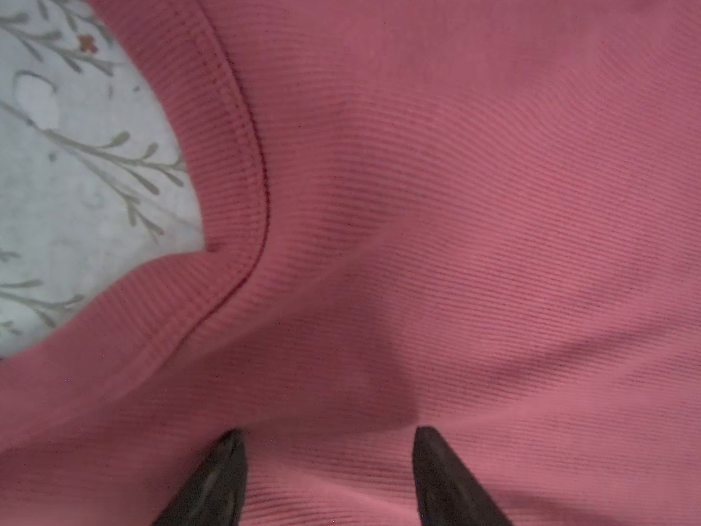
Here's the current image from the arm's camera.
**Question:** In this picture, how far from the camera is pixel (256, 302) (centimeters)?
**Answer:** 8.4 cm

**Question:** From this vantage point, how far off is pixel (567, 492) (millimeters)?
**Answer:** 115 mm

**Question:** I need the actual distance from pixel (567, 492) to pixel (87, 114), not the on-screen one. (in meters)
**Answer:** 0.176 m

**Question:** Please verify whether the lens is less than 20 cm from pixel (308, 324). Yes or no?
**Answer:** yes

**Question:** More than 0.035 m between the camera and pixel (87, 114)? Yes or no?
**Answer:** yes

